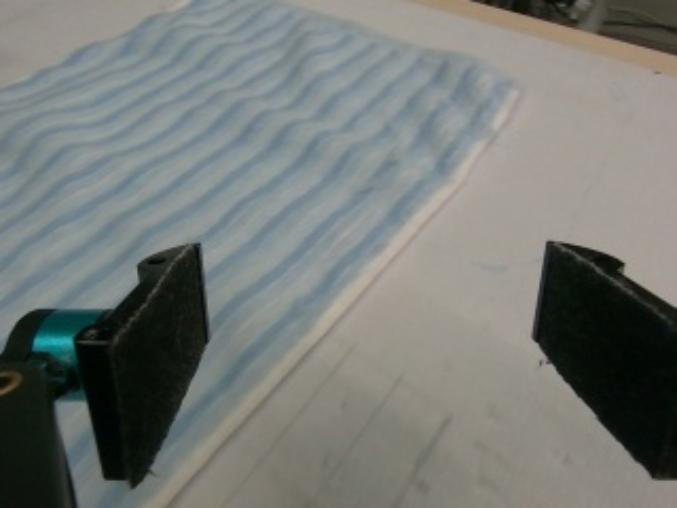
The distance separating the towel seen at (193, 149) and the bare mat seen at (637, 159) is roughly 22.3cm.
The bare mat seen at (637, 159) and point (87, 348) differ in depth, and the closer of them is point (87, 348).
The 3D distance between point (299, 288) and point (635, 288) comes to 12.1cm.
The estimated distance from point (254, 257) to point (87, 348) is 12.4cm.
